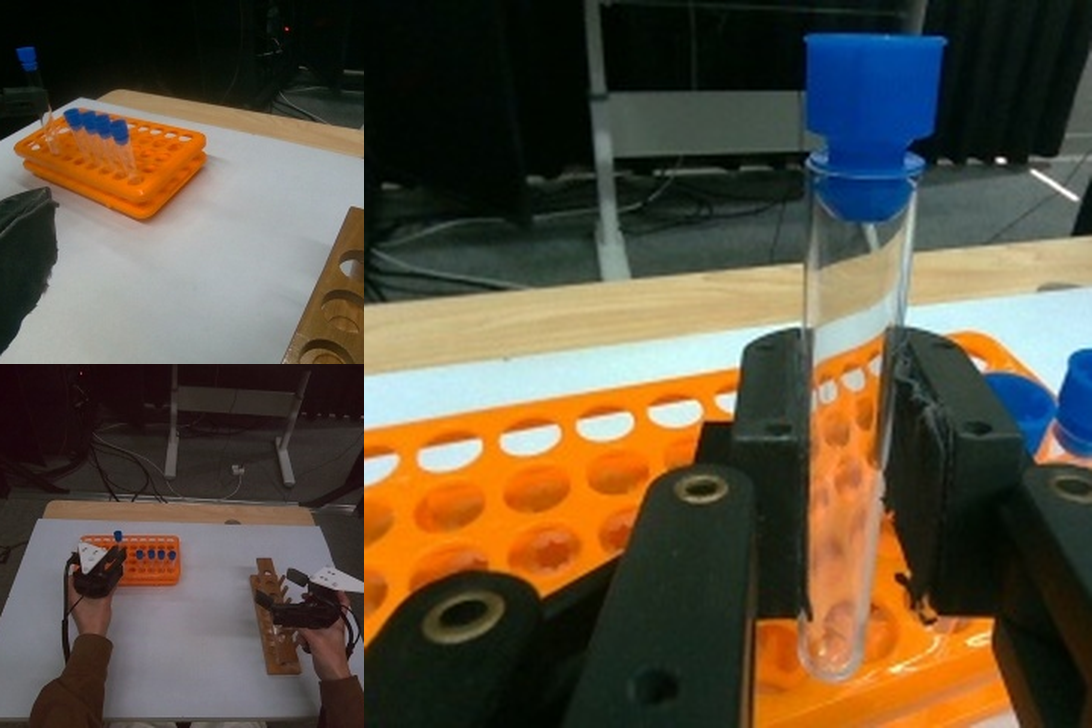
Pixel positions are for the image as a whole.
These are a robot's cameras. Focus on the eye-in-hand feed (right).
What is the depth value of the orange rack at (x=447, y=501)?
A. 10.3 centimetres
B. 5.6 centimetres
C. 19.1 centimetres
C
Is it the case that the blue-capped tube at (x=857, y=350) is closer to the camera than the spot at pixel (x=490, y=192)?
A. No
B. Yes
B
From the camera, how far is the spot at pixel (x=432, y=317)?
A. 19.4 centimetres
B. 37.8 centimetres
B
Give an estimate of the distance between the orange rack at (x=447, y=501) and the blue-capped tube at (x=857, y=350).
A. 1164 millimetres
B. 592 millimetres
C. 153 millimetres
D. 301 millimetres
C
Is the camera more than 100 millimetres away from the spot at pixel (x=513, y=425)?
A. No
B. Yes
B
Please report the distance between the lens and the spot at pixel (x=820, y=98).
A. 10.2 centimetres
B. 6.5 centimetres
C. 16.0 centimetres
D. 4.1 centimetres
B
